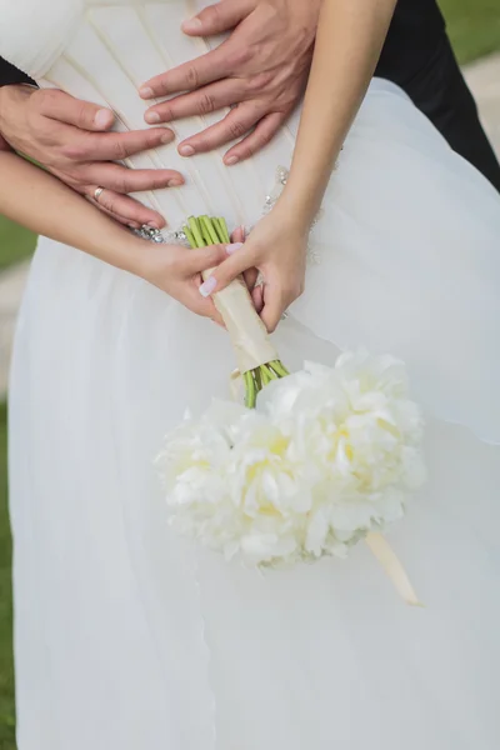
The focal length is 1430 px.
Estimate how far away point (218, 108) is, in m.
1.514
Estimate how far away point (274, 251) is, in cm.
145.7
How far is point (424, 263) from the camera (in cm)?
151.8
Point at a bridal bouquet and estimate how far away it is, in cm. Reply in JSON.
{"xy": [293, 446], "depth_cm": 120.3}
